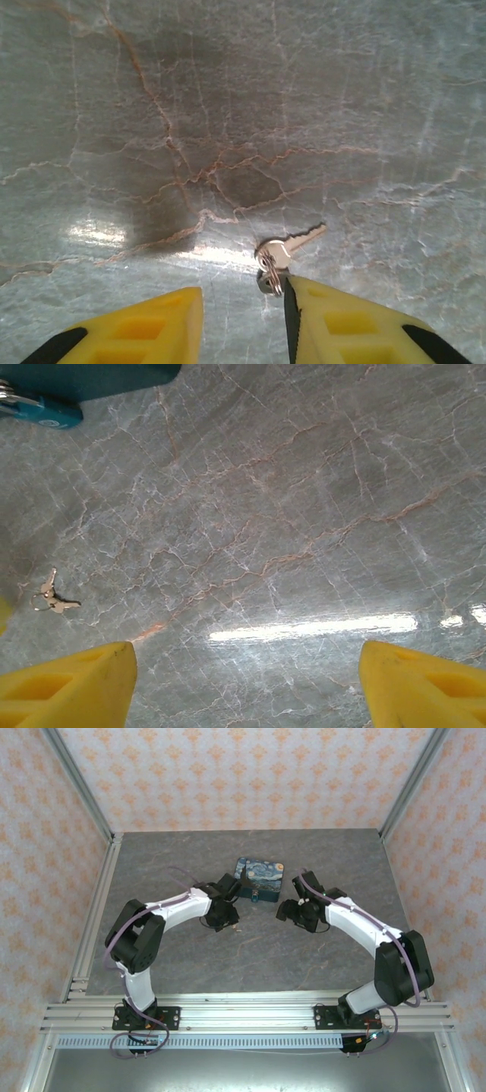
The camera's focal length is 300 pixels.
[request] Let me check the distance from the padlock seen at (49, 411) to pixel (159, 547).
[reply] That's roughly 9.6 cm.
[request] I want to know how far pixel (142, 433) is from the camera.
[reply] It's 17.1 cm away.
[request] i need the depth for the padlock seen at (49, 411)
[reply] Roughly 16.4 cm.
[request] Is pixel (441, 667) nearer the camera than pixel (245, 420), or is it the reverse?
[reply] It looks like pixel (441, 667) is nearer.
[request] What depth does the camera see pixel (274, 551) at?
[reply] It's about 16.2 cm away.
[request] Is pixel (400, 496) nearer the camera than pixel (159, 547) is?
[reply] Yes
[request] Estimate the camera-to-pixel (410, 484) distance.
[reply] Approximately 13.3 cm.
